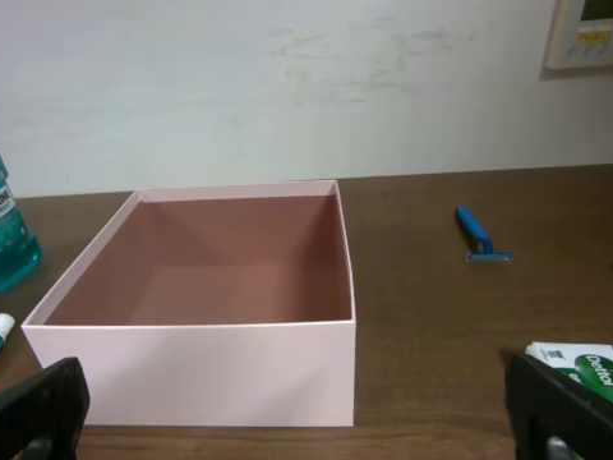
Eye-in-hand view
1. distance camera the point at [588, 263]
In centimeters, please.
~42cm
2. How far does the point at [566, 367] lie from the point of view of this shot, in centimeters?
~27cm
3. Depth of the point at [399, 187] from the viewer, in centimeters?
~59cm
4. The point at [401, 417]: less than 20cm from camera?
no
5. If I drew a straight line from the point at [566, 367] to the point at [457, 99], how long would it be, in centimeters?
~41cm
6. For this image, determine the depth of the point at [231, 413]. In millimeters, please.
~265mm
